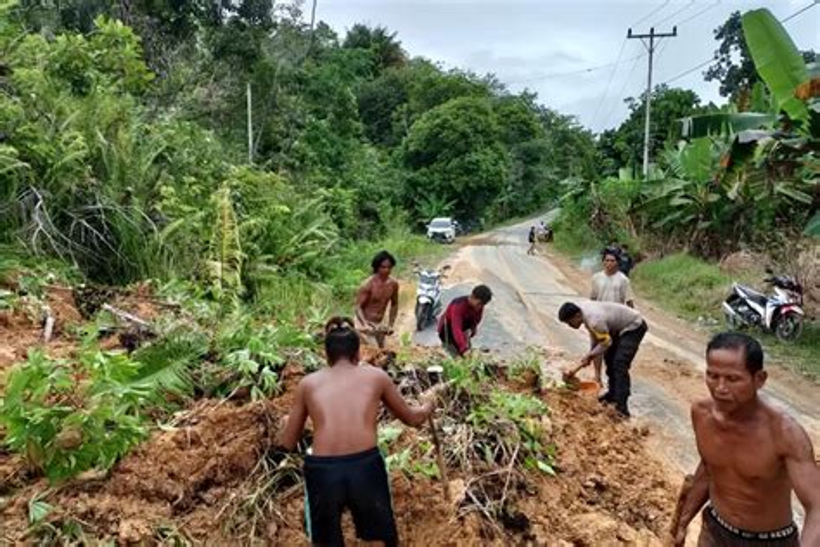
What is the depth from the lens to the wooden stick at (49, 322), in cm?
628.3
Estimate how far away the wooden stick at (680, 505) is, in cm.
357.0
